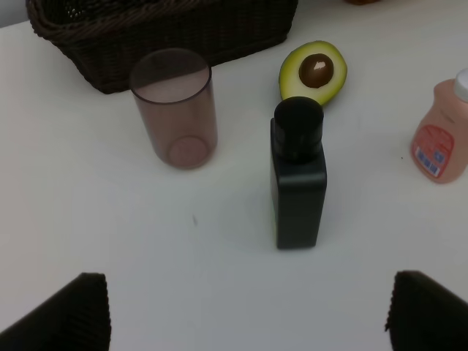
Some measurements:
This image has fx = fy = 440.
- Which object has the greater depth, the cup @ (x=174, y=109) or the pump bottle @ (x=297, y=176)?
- That would be the cup.
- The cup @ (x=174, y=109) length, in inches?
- around 4.4 inches
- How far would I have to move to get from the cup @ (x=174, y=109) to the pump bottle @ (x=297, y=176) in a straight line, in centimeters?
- Best guess: 11.7 centimeters.
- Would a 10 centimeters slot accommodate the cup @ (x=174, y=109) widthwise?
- Yes.
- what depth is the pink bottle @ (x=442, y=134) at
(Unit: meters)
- Maybe 0.377 meters.
